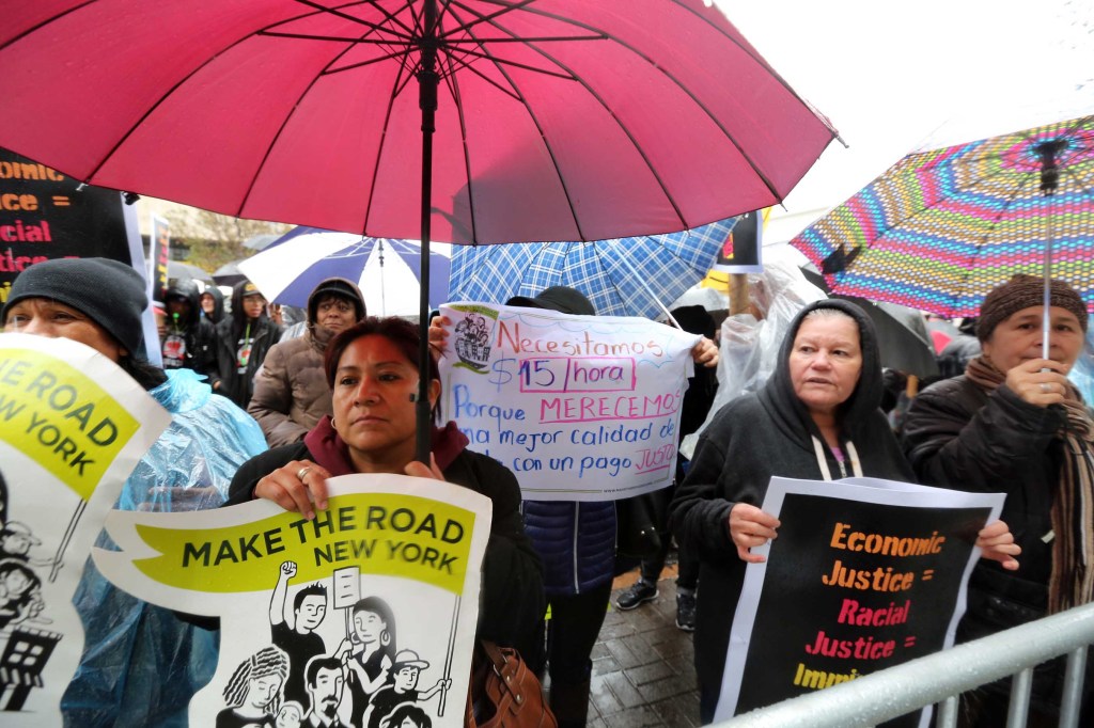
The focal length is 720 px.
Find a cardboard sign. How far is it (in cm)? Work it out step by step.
Pixel: (850, 587)
Edges: (715, 714), (997, 493)
Apparent size = sqrt((997 - 715)^2 + (714 - 493)^2) = 358 px
Actual size ≈ 65.1 cm
Distance = focal length * actual size / apparent size = 720 * 65.1 / 358 = 130.9 cm
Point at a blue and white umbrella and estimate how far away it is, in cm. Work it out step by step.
Pixel: (593, 268)
Edges: (451, 279), (714, 262)
Apparent size = sqrt((714 - 451)^2 + (279 - 262)^2) = 264 px
Actual size ≈ 82.8 cm
Distance = focal length * actual size / apparent size = 720 * 82.8 / 264 = 225.8 cm
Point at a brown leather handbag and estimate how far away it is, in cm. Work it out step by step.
Pixel: (504, 691)
Edges: (474, 649), (532, 727)
Apparent size = sqrt((532 - 474)^2 + (727 - 649)^2) = 97 px
Actual size ≈ 15.1 cm
Distance = focal length * actual size / apparent size = 720 * 15.1 / 97 = 112.1 cm
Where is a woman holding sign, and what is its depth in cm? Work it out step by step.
Pixel: (784, 444)
Edges: (702, 719), (866, 316)
Apparent size = sqrt((866 - 702)^2 + (719 - 316)^2) = 435 px
Actual size ≈ 87.4 cm
Distance = focal length * actual size / apparent size = 720 * 87.4 / 435 = 144.7 cm
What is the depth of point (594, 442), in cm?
170.6
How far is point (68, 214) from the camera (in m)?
1.818
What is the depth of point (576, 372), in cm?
171.1
